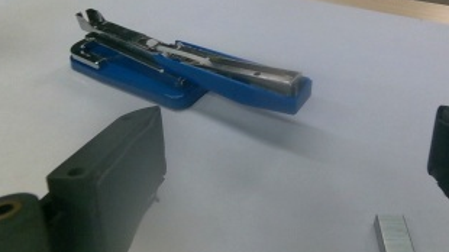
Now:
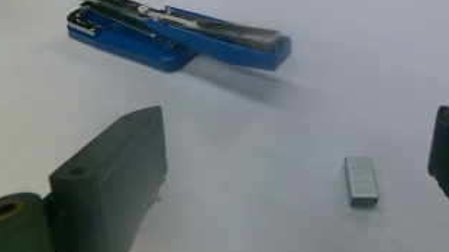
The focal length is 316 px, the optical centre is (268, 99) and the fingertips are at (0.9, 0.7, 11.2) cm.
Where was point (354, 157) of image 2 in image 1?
[386, 215]
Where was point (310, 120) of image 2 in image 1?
[334, 170]
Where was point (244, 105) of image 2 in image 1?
[260, 150]
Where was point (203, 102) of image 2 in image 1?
[215, 145]
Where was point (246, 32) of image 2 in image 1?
[264, 72]
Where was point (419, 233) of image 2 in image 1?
out of view
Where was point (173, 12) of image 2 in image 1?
[183, 47]
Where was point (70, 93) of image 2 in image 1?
[70, 131]
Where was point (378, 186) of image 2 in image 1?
[416, 250]
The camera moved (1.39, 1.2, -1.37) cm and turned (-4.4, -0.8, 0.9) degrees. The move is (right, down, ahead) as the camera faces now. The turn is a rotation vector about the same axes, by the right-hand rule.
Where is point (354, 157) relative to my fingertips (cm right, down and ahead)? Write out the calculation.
Same point in image 1: (386, 215)
Lens distortion: small
With the camera's turn undone = (386, 215) rotated by (4.4, 0.8, -0.9) degrees = (390, 187)
Parallax in x = 390 - 354 = 36 px
Pixels from centre = 390 - 268 = 122 px
Depth = (focal length · move right - pixels from centre · move ahead) / parallax = (316 · 1.39 - 122 · (-1.37)) / 36 = (439.24 - (-167.14)) / 36 = 606.38 / 36 = 16.8 cm
Right of the camera = (x - centre x) · depth / focal length = (354 - 268) · 16.8 / 316 = 4.6 cm
Down from the camera = (y - centre y) · depth / focal length = (157 - 99) · 16.8 / 316 = 3.1 cm
Offset = (right, down, depth) - fingertips = (4.6, 3.1, 16.8) - (0.9, 0.7, 11.2) = (3.7, 2.4, 5.6) cm
Would closing now pinch that exact spot? no
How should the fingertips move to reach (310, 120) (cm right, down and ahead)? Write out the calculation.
Same point in image 1: (334, 170)
Lens distortion: small
With the camera's turn undone = (334, 170) rotated by (4.4, 0.8, -0.9) degrees = (339, 144)
Parallax in x = 339 - 310 = 29 px
Pixels from centre = 339 - 268 = 71 px
Depth = (focal length · move right - pixels from centre · move ahead) / parallax = (316 · 1.39 - 71 · (-1.37)) / 29 = (439.24 - (-97.27)) / 29 = 536.51 / 29 = 18.5 cm
Right of the camera = (x - centre x) · depth / focal length = (310 - 268) · 18.5 / 316 = 2.5 cm
Down from the camera = (y - centre y) · depth / focal length = (120 - 99) · 18.5 / 316 = 1.2 cm
Offset = (right, down, depth) - fingertips = (2.5, 1.2, 18.5) - (0.9, 0.7, 11.2) = (1.6, 0.5, 7.3) cm
Would closing now pinch that exact spot? no
